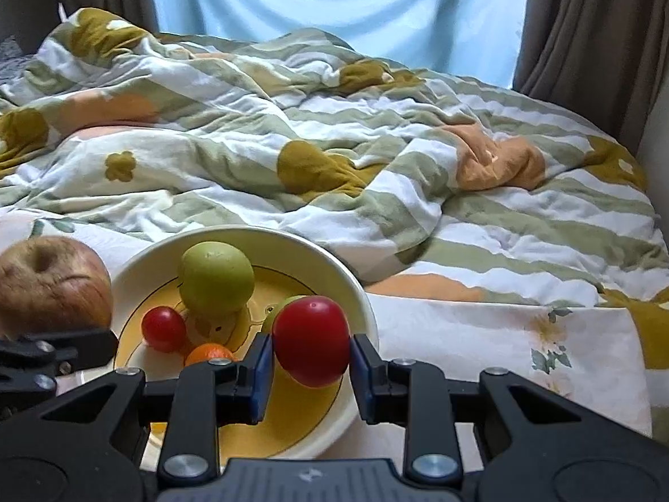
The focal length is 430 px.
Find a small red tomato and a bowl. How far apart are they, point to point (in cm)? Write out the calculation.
Small red tomato: pixel (162, 328), depth ≈ 26.5 cm
Bowl: pixel (348, 285), depth ≈ 28.7 cm
Gap in the image plane ≈ 12.7 cm
Depth gap = 28.7 − 26.5 = 2.2 cm
Distance = √(gap in the image plane² + depth gap²) = √(12.7² + 2.2²) = 12.9 cm
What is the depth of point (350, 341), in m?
0.136
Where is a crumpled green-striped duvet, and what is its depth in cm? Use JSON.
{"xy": [245, 149], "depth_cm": 72.2}
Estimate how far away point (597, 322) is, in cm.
28.7
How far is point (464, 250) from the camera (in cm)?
62.0
